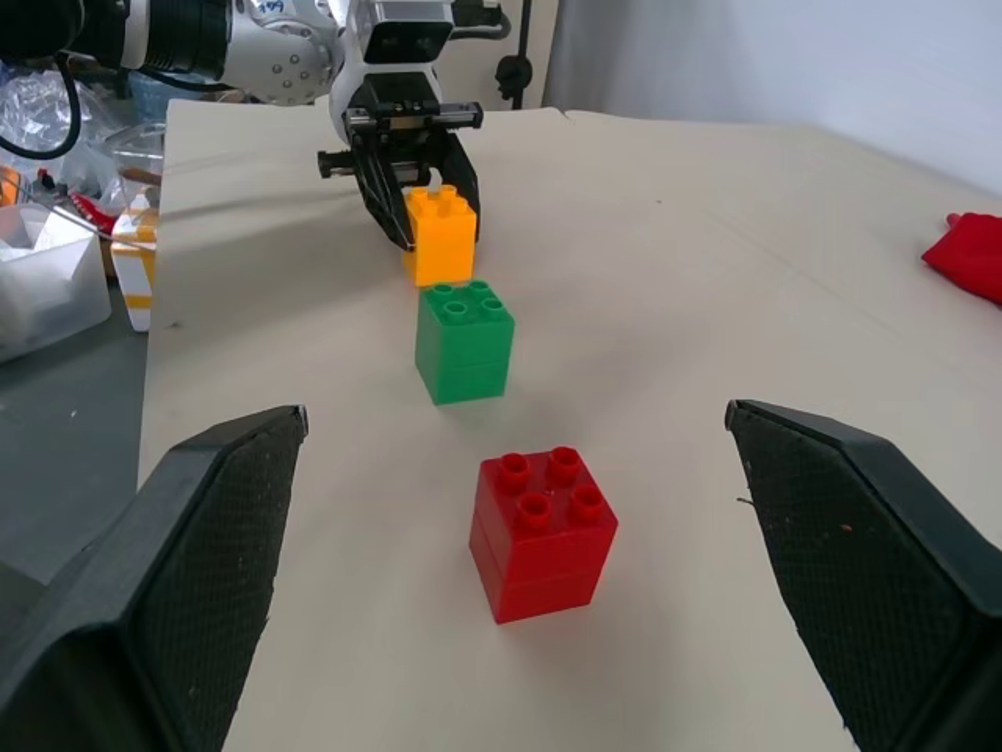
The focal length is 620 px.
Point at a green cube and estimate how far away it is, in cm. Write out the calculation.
Position in the image: (464, 325)
Edge pixels: (464, 287), (464, 400)
Size in the image = 400 − 287 = 113 px
Actual size ≈ 4.7 cm
Distance = focal length × actual size / size in the image = 620 × 4.7 / 113 = 25.8 cm
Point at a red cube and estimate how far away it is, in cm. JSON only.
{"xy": [544, 520], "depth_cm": 16.5}
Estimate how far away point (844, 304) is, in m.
0.39
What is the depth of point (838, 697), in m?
0.07
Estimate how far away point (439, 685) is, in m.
0.17
